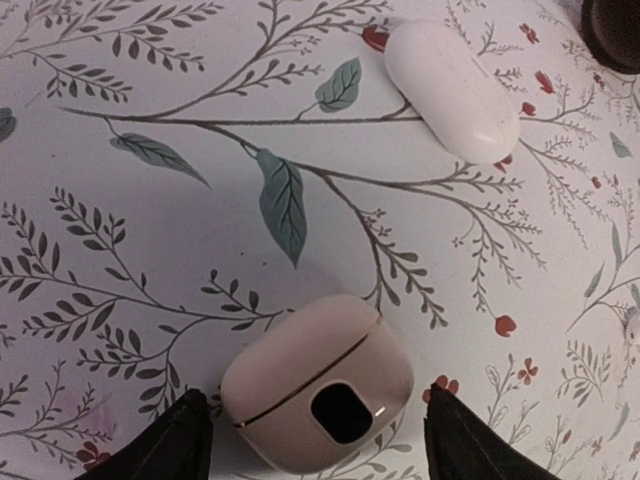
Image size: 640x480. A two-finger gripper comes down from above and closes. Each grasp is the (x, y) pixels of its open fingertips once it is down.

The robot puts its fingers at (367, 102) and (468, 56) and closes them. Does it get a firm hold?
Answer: Yes

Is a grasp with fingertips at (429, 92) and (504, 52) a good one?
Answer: No

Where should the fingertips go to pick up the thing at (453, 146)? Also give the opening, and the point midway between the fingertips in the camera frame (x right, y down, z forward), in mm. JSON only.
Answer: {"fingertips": [[394, 25], [487, 189]], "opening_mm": 82, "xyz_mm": [51, -56, 126]}

